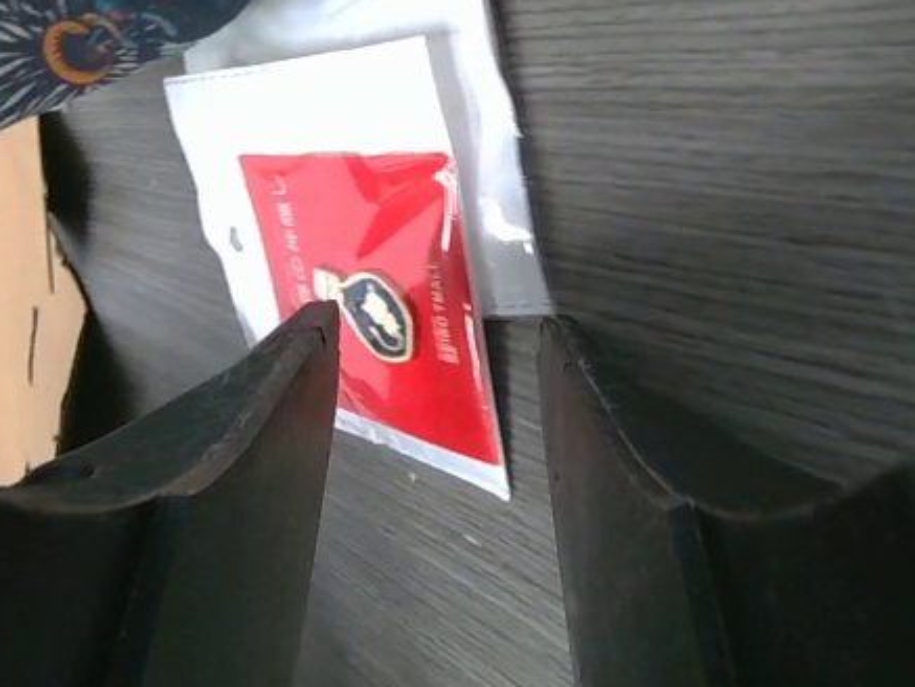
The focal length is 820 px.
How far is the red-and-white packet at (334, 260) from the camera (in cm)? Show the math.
True span ~ 9.1 cm
Edges: (300, 60), (364, 435)
Span in pixels = sqrt((364 - 300)**2 + (435 - 60)**2) = 380 px
Depth = focal length * true span / span in pixels = 820 * 9.1 / 380 = 19.6 cm
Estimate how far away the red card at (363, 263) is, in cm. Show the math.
True span ~ 6.3 cm
Edges: (346, 156), (390, 427)
Span in pixels = sqrt((390 - 346)**2 + (427 - 156)**2) = 275 px
Depth = focal length * true span / span in pixels = 820 * 6.3 / 275 = 18.8 cm
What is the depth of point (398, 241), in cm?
16.6
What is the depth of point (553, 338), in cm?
12.9
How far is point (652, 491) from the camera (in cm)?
7.0
